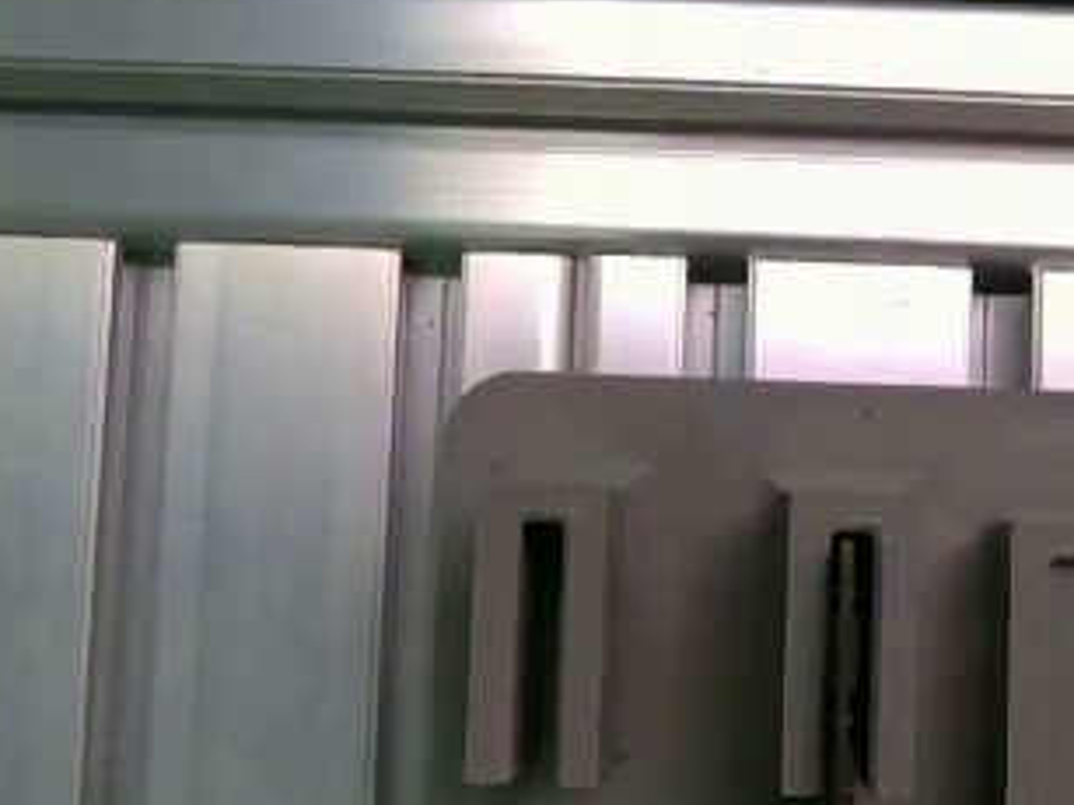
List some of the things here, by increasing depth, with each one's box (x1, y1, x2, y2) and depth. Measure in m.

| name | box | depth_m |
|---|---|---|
| dark gray block | [780, 472, 920, 798] | 0.163 |
| dark gray block | [465, 483, 619, 791] | 0.165 |

